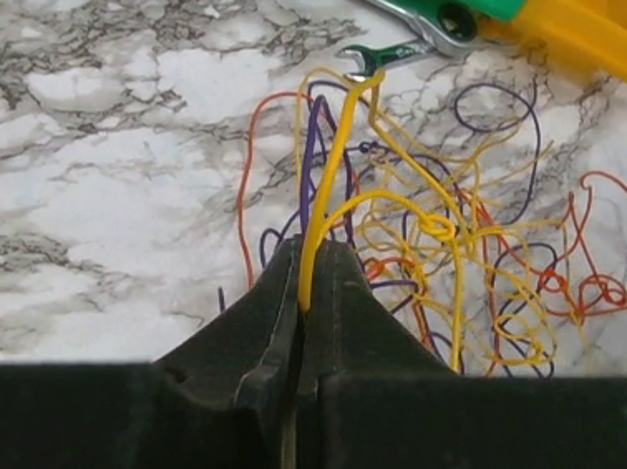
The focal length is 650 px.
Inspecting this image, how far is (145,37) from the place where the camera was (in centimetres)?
31.3

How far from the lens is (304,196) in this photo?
1.026ft

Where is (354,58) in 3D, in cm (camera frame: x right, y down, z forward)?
(2.3, -10.0, 36.0)

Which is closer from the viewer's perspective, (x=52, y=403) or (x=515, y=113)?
(x=52, y=403)

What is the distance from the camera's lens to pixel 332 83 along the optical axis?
0.35 m

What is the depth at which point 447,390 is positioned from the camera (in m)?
0.03

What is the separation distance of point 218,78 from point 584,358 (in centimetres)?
25.4

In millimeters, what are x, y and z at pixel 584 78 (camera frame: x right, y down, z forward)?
(191, -109, 439)

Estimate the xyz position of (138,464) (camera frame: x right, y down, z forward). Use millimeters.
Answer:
(-9, 11, 34)

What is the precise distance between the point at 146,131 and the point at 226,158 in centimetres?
3.9

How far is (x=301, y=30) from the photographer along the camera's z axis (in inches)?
13.84

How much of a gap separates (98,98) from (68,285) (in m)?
0.09

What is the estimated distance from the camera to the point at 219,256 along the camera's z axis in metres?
0.30

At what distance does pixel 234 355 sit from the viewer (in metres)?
0.08

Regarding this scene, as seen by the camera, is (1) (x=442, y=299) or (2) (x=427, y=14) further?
(2) (x=427, y=14)

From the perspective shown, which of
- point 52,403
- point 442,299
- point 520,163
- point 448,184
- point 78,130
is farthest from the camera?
point 520,163

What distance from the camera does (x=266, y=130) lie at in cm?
32.5

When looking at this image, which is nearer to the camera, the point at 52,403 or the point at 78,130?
the point at 52,403

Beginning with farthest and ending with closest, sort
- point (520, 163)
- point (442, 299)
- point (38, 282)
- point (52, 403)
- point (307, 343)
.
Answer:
1. point (520, 163)
2. point (442, 299)
3. point (38, 282)
4. point (307, 343)
5. point (52, 403)

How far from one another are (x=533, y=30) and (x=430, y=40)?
64 millimetres

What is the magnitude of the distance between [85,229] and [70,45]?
8.8cm

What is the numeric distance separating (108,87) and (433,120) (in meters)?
0.18

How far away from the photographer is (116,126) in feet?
0.97
